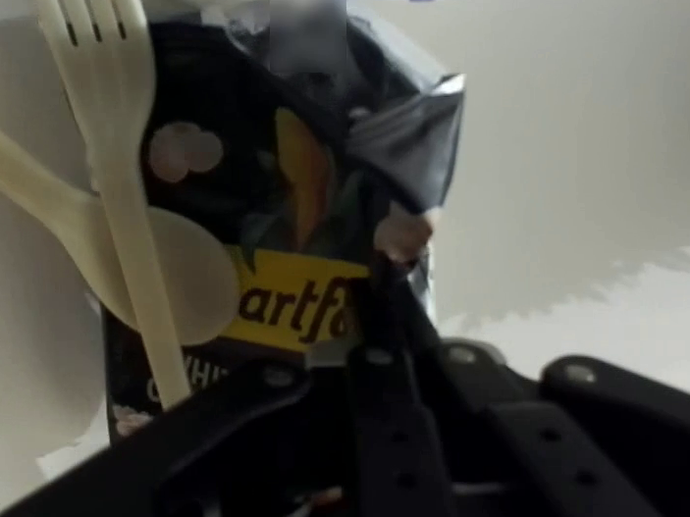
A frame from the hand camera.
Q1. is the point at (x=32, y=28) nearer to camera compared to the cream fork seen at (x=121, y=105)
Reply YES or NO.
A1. NO

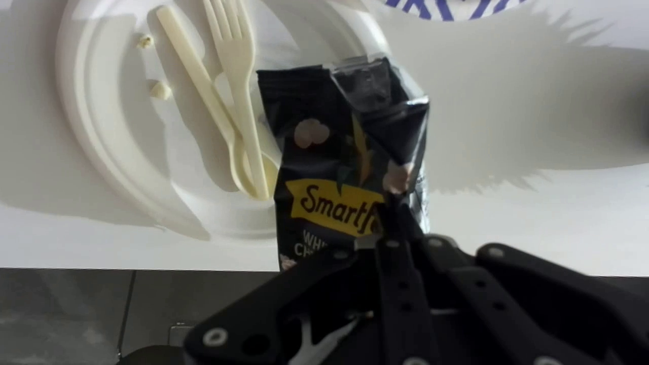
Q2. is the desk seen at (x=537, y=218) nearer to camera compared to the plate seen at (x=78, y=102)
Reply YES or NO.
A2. NO

